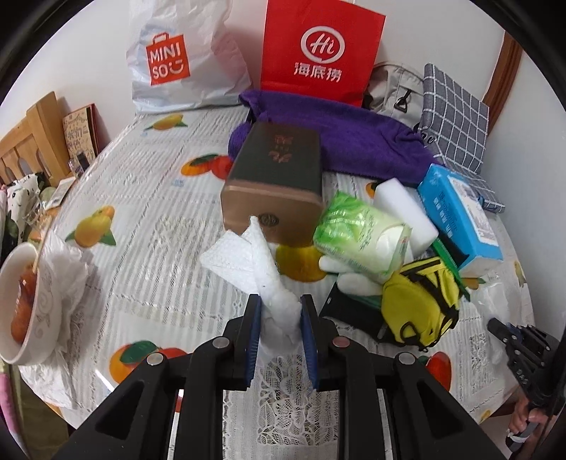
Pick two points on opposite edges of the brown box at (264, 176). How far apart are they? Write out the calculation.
True span ~ 7.8 cm
Opposite edges: (230, 167), (322, 193)
Span in the image = sqrt((322 - 230)**2 + (193 - 167)**2) = 96 px
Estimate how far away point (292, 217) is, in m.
0.175
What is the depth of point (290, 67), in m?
0.329
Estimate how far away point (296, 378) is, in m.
0.144
